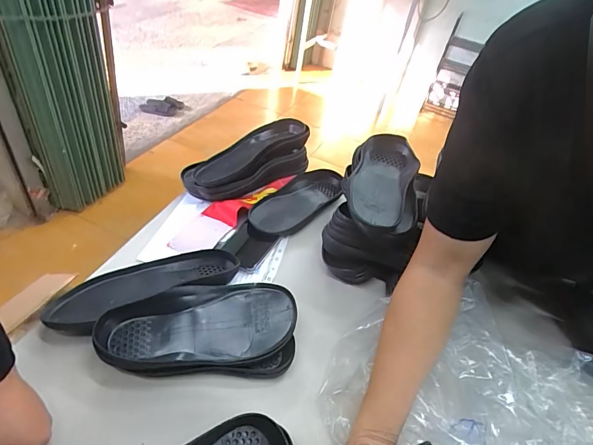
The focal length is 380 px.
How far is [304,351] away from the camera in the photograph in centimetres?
54.8

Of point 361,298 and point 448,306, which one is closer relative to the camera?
point 448,306

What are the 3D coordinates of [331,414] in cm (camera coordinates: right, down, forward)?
(4.6, 25.7, 48.4)

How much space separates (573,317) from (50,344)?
32.84 inches

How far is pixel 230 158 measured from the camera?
738mm

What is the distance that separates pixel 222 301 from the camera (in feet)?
1.707

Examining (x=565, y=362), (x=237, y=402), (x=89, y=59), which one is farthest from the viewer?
(x=89, y=59)

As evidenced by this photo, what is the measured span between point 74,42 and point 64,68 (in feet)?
0.317

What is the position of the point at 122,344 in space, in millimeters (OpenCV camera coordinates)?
(-224, 158, 471)

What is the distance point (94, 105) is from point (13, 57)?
0.314 m

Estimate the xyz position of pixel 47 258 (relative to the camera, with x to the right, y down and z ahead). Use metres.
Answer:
(-0.918, 0.135, 1.371)

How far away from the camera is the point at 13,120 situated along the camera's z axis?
4.150ft

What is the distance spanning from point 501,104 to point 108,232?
1442 millimetres

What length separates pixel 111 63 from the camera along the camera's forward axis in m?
1.438

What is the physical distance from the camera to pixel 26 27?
1098 mm

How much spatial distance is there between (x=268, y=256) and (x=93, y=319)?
0.289 meters

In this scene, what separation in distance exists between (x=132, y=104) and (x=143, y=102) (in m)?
0.063

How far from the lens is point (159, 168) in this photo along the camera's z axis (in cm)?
181.1

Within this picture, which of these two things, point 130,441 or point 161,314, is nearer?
point 130,441

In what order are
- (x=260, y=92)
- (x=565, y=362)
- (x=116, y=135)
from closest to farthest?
(x=565, y=362), (x=116, y=135), (x=260, y=92)

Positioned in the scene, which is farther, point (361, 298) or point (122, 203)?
point (122, 203)

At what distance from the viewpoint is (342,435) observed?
0.463 metres

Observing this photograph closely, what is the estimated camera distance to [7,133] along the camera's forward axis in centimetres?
129.4
